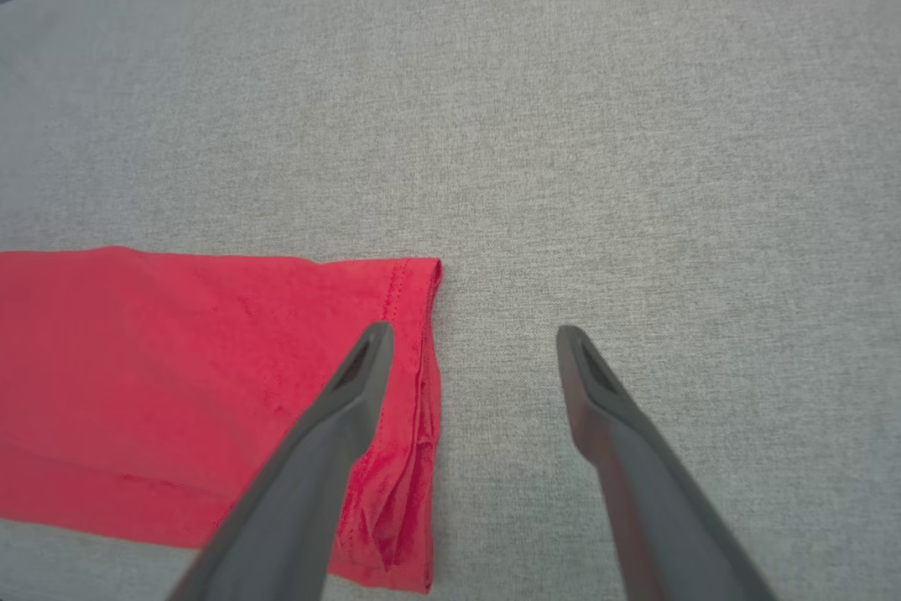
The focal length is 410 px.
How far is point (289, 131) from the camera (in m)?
0.213
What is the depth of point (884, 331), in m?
0.146
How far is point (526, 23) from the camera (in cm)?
20.9
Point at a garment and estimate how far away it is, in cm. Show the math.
Position in the image: (129, 367)
Edges: (173, 544), (184, 255)
Size in the image = √((184 - 173)² + (544 - 255)²) = 289 px
Real size ≈ 12.9 cm
Distance = focal length · real size / size in the image = 410 · 12.9 / 289 = 18.3 cm
